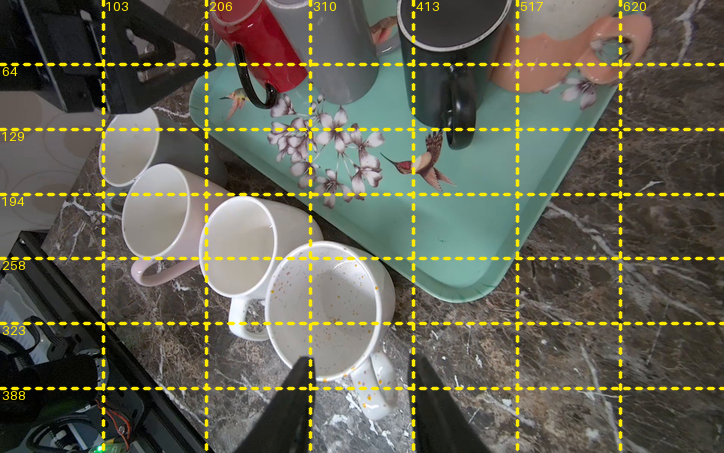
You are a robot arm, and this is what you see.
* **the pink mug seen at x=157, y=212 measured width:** 8.2 cm
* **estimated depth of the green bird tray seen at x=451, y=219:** 25.1 cm
